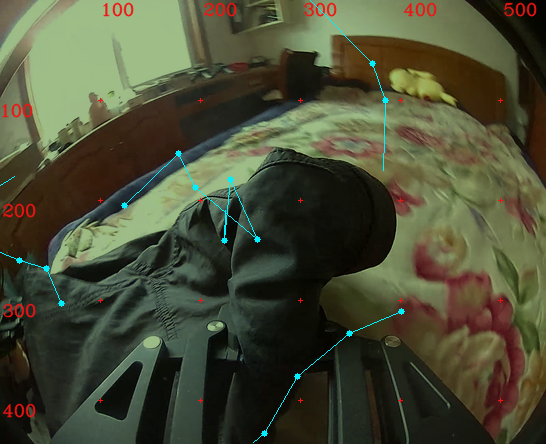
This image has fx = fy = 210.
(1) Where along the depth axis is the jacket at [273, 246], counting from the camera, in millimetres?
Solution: 84 millimetres
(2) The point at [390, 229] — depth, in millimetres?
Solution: 100 millimetres
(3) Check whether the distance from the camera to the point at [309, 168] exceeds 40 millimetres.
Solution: yes
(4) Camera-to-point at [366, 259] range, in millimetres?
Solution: 99 millimetres
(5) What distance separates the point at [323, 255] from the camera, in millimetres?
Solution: 82 millimetres
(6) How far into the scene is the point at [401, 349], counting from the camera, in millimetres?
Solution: 64 millimetres
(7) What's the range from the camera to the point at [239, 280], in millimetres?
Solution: 85 millimetres
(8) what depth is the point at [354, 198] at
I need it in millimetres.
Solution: 86 millimetres
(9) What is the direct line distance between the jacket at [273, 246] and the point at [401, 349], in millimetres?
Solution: 70 millimetres
